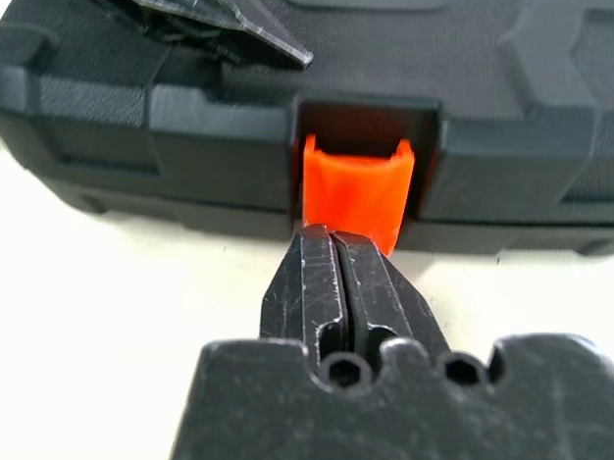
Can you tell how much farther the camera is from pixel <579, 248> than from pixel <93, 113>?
4.1 cm
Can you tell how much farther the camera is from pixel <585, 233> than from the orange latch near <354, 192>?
3.5 cm
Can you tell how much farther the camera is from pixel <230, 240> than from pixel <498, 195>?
3.5 cm
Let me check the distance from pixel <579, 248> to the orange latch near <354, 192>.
10.4 cm
